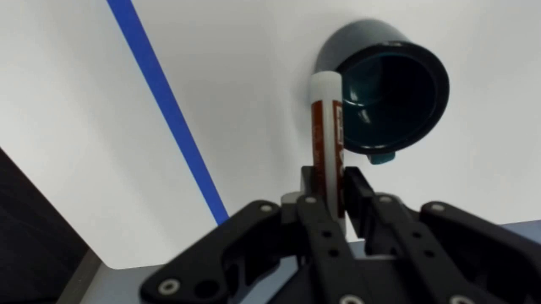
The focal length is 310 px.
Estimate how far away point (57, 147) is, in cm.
40.1
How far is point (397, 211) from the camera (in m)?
0.120
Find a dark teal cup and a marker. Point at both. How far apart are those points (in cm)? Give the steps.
Dark teal cup: at (395, 78), depth: about 30.3 cm
Marker: at (326, 80), depth: about 17.4 cm
Difference across the image: about 9.6 cm
Depth difference = 30.3 - 17.4 = 12.9 cm
Distance = sqrt(difference across the image^2 + depth difference^2) = sqrt(9.6^2 + 12.9^2) = 16.1 cm
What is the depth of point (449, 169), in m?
0.400
